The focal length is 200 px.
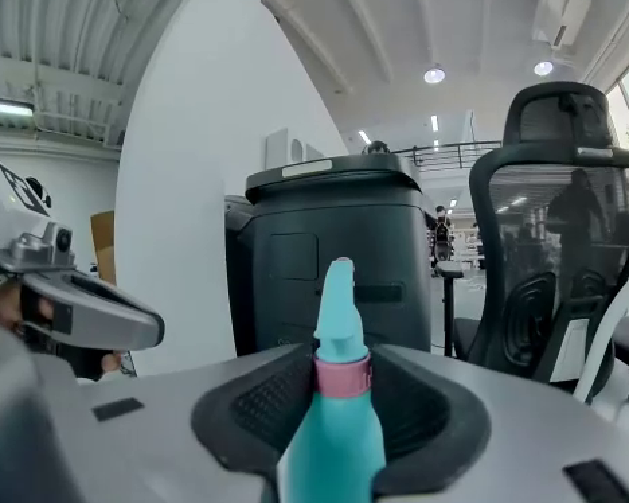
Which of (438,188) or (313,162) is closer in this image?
(313,162)

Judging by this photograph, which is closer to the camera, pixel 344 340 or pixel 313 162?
pixel 344 340

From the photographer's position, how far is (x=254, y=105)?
157.6cm

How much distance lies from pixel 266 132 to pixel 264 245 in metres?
1.60

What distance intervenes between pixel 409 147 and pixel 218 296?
642.3 centimetres

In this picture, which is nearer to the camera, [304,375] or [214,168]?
[304,375]

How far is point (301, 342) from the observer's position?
0.54m

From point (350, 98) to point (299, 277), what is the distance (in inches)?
240.35

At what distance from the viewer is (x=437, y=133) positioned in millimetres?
4570

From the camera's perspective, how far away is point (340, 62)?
3901 mm

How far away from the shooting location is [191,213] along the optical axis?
17.15 inches

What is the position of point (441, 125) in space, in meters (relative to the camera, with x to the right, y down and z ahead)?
(3.441, -3.526, 4.363)

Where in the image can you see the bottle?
(332, 456)

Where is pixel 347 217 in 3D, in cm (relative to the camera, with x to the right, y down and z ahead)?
(7.8, -8.2, 47.5)

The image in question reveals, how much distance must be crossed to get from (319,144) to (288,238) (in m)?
2.24

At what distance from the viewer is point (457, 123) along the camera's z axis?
4.12 meters

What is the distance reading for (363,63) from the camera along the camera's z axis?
12.515 feet

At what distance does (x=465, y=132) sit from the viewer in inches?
164.24
